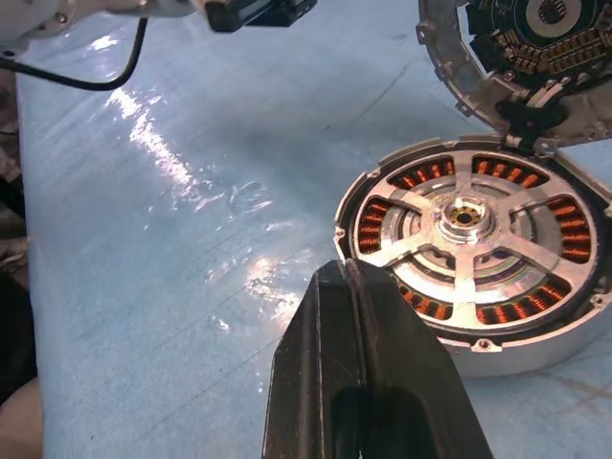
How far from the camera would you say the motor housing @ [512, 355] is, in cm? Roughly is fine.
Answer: It's 11 cm away.
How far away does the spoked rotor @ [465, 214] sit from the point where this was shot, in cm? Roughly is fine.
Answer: It's roughly 14 cm from the lens.
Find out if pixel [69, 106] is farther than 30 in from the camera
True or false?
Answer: False
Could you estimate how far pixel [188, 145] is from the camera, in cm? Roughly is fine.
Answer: It's 28 cm away.
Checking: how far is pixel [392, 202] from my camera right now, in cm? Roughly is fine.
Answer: That's 15 cm.
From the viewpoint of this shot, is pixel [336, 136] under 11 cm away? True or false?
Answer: False
